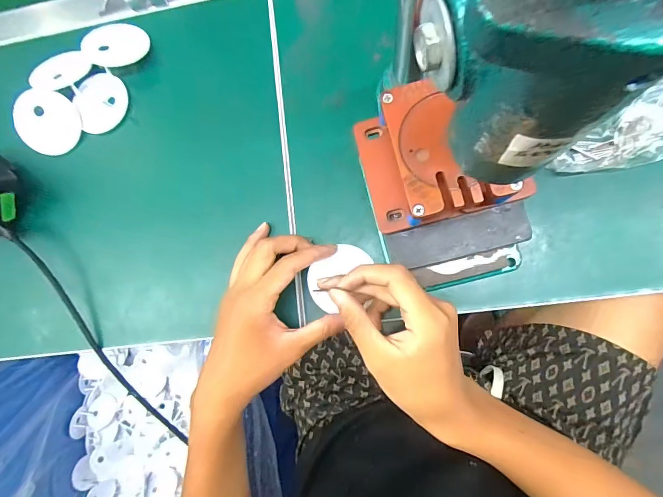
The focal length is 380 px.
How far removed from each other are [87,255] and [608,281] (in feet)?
1.620

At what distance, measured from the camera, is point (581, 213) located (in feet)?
1.052

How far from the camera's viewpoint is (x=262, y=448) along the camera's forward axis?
0.615 metres

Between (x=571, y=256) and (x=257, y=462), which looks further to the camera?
(x=257, y=462)

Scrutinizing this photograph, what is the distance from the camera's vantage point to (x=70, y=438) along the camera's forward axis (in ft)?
2.441

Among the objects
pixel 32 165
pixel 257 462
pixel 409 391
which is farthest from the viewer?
pixel 257 462

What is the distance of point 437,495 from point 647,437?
42.68 inches

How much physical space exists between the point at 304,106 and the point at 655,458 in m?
1.272

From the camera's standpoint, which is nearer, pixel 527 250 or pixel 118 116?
pixel 527 250

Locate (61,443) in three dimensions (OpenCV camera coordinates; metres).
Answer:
(-0.517, 0.375, 0.723)

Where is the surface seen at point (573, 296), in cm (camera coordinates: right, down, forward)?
(20.4, 4.1, 31.8)

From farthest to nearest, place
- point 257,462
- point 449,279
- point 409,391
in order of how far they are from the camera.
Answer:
1. point 257,462
2. point 449,279
3. point 409,391

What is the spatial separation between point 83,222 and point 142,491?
61.6cm

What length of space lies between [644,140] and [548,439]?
0.253 m

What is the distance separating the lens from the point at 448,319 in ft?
0.841

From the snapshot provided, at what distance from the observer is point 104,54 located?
37.4 cm

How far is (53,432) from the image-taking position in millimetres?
690

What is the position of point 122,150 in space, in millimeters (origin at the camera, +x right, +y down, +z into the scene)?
(-217, -102, 392)

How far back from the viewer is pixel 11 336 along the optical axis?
536 mm

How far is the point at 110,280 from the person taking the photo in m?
0.387

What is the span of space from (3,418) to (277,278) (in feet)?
2.128

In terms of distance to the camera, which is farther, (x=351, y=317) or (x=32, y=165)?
(x=32, y=165)

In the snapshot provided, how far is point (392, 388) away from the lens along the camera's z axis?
272 millimetres
